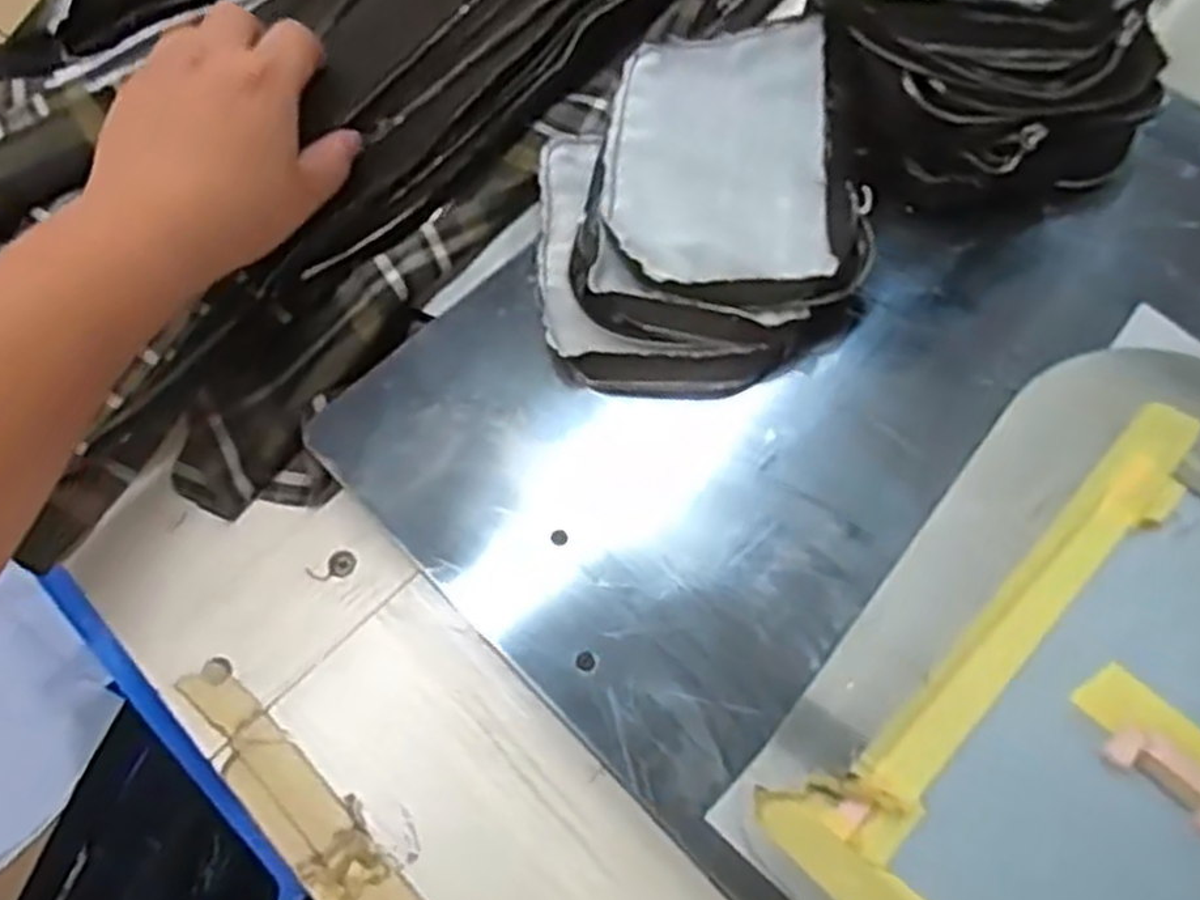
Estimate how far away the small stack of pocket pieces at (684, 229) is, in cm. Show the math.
Endpoints: (704, 38), (704, 398)
Real size ≈ 17.2 cm
Size in pixels = 398 - 38 = 360 px
Focal length ≈ 980 px
Depth = focal length · real size / size in pixels = 980 · 17.2 / 360 = 46.8 cm
